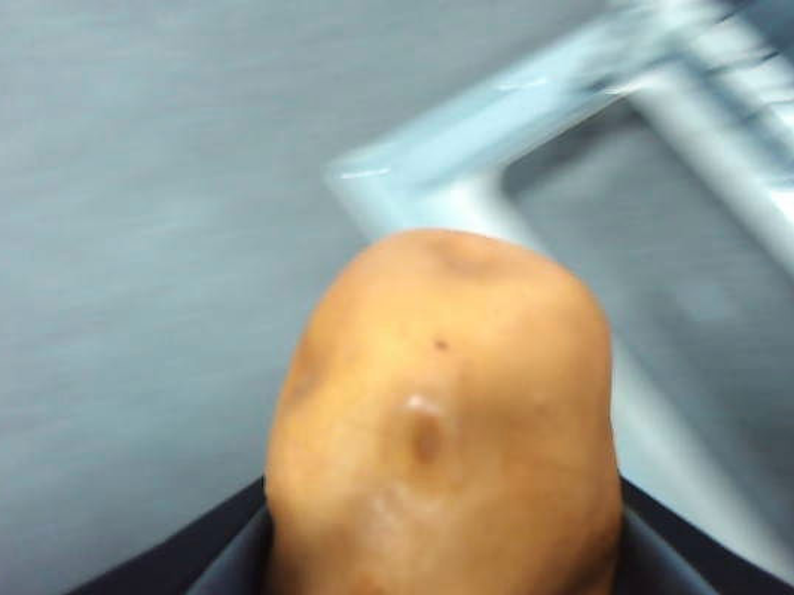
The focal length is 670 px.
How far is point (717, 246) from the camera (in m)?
0.313
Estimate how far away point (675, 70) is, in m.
0.293
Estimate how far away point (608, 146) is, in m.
0.328
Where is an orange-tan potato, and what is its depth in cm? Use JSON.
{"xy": [440, 461], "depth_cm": 8.5}
